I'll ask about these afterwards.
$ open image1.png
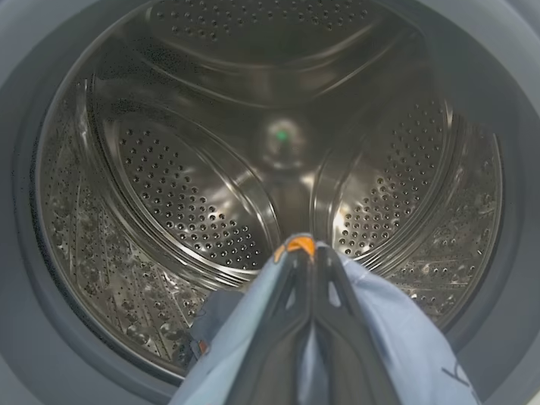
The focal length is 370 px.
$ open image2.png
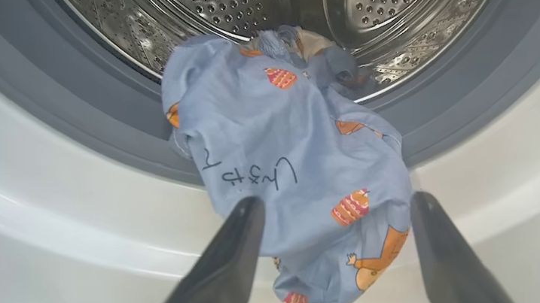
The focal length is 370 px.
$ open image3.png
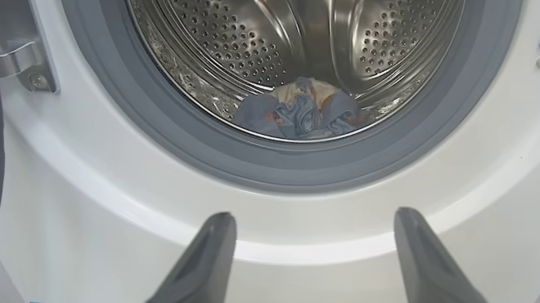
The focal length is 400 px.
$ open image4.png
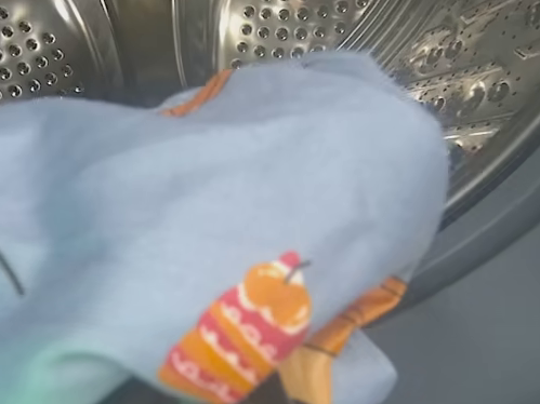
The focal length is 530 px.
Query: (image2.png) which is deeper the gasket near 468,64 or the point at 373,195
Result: The gasket near 468,64.
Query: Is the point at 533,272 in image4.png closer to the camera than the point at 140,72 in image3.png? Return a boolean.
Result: True
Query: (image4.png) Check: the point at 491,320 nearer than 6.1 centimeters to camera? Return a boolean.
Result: False
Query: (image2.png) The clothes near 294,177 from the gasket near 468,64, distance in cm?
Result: Approximately 12.3 centimeters.
